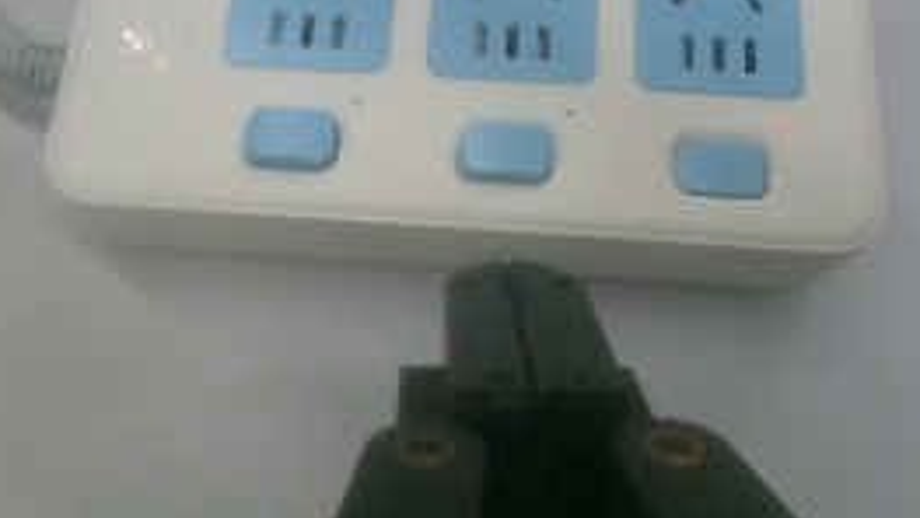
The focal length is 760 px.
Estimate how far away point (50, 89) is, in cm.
16.6
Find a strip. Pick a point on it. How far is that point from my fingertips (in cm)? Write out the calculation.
Where the fingertips would meet: pixel (499, 317), depth ≈ 11.2 cm
Strip: pixel (463, 89), depth ≈ 15.1 cm
Forward = object depth - fingertip depth = 15.1 - 11.2 = 3.9 cm
Right of the fingertips ≈ -0.4 cm
Down from the fingertips ≈ -4.3 cm
Total distance = √(forward² + right² + down²) = √(3.9² + (-0.4)² + (-4.3)²) = 5.8 cm
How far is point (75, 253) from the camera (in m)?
0.175
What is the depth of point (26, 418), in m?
0.165
